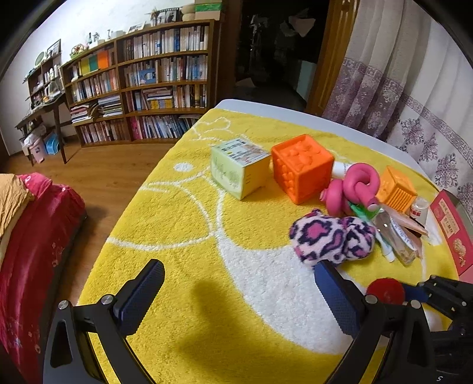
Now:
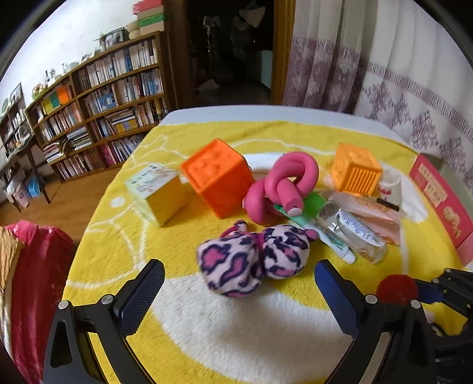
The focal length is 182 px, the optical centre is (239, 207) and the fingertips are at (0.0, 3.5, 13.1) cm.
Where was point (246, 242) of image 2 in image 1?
[341, 223]
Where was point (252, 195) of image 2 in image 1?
[332, 189]
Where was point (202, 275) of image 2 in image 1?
[296, 247]
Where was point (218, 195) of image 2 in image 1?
[305, 183]
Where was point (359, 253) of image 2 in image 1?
[398, 254]
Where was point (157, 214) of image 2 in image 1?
[244, 186]
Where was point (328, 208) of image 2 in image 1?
[383, 213]
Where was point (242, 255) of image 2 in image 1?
[340, 232]
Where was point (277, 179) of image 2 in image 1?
[355, 181]
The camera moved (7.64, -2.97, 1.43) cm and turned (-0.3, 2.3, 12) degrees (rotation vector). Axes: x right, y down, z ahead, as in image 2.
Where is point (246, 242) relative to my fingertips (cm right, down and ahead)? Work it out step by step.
Same point in image 1: (341, 223)
Lens distortion: too large to triangulate
Estimated depth ≈ 12.6 cm
Right of the camera = (x − centre x) × depth / focal length = (246 − 239) × 12.6 / 182 = 0.5 cm
Down from the camera = (y − centre y) × depth / focal length = (242 − 207) × 12.6 / 182 = 2.4 cm
From the fingertips = (right, down, depth) − fingertips = (0.5, 2.4, 12.6) − (0.0, 3.5, 13.1) = (0.5, -1.1, -0.5) cm
Between the fingers? maybe
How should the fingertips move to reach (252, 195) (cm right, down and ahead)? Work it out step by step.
Same point in image 1: (332, 189)
Lens distortion: too large to triangulate
Estimated depth ≈ 16.4 cm
Right of the camera = (x − centre x) × depth / focal length = (252 − 239) × 16.4 / 182 = 1.2 cm
Down from the camera = (y − centre y) × depth / focal length = (195 − 207) × 16.4 / 182 = -1.1 cm
From the fingertips = (right, down, depth) − fingertips = (1.2, -1.1, 16.4) − (0.0, 3.5, 13.1) = (1.2, -4.6, 3.3) cm
Between the fingers? no
